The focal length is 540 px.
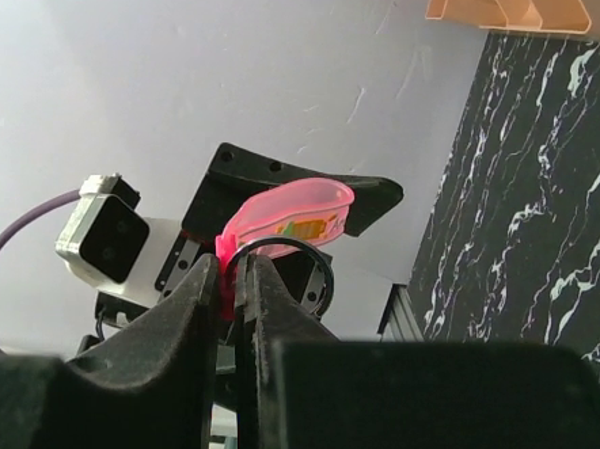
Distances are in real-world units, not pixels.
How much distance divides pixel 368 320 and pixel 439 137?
0.323 m

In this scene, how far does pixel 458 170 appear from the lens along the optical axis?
0.724 meters

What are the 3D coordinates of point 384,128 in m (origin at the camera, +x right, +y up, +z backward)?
(0.122, 0.141, -0.784)

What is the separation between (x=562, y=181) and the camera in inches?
18.69

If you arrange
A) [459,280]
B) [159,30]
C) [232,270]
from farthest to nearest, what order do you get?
[159,30] → [459,280] → [232,270]

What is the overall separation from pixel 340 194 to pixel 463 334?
478 millimetres

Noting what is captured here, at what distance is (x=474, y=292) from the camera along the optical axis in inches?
23.72

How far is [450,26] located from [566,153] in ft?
1.093

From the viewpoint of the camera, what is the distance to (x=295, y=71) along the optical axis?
2.476 feet

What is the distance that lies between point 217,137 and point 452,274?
1.251ft

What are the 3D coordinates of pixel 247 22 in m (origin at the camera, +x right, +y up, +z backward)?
(-0.073, 0.283, -0.731)

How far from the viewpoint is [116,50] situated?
74.1 cm

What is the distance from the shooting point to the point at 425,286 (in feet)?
2.483

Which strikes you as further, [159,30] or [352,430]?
[159,30]

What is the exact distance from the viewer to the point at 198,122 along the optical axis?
30.69 inches

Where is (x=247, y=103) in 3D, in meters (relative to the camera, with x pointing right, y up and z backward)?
(-0.077, 0.177, -0.771)

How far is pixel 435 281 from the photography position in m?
0.726

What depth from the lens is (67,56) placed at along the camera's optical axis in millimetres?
742

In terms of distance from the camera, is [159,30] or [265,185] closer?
[265,185]

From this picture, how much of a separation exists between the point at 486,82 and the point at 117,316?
553 millimetres

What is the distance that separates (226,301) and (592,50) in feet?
1.499

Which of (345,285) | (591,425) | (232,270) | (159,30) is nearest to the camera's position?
(591,425)

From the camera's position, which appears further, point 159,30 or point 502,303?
point 159,30
